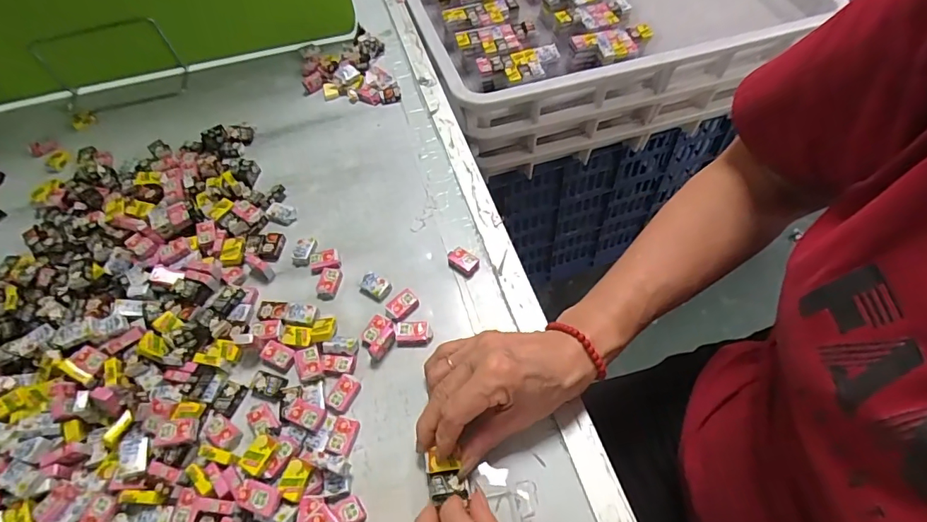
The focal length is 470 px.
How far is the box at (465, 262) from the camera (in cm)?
42.1
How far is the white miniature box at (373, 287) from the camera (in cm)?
41.1
